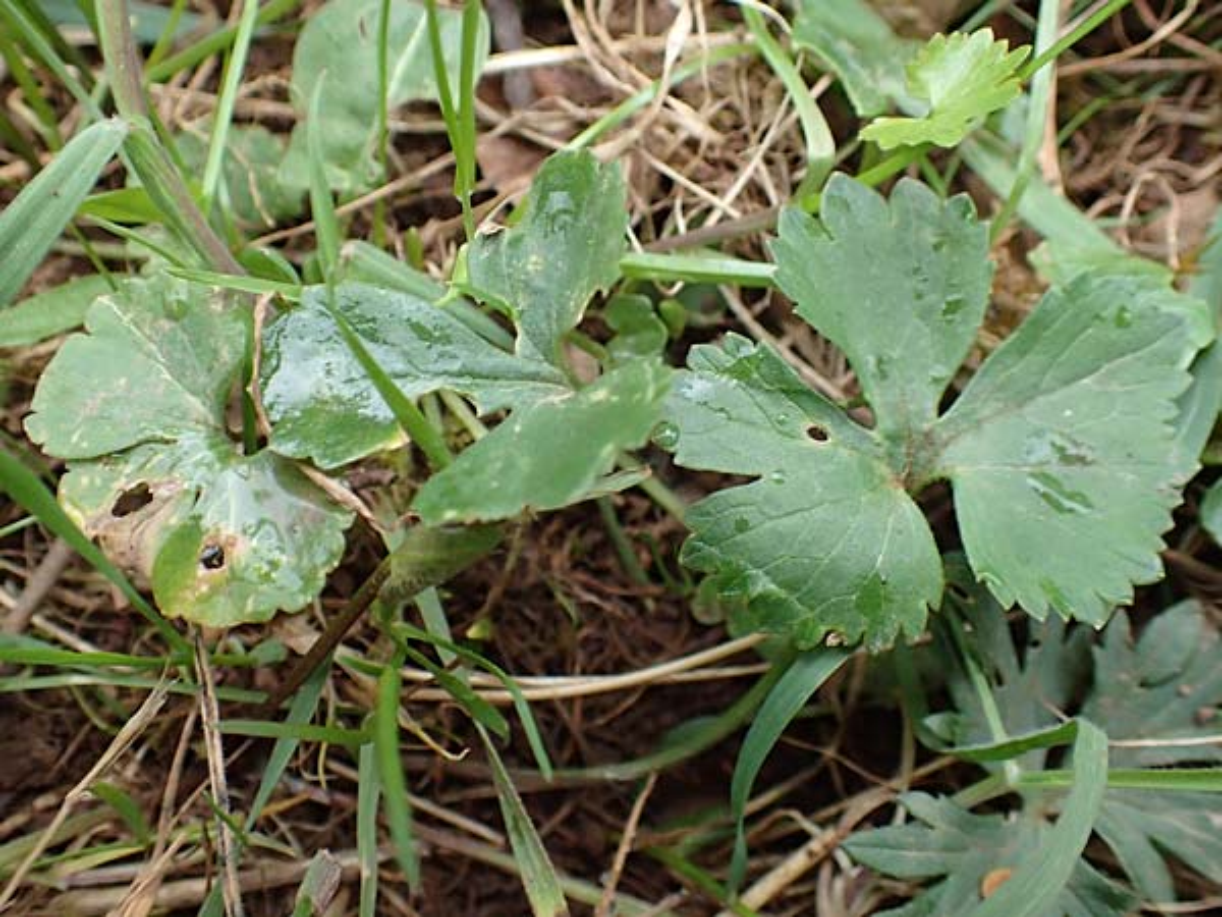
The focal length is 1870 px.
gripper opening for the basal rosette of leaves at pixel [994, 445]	2.5 in
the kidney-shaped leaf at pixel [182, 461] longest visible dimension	1.7 in
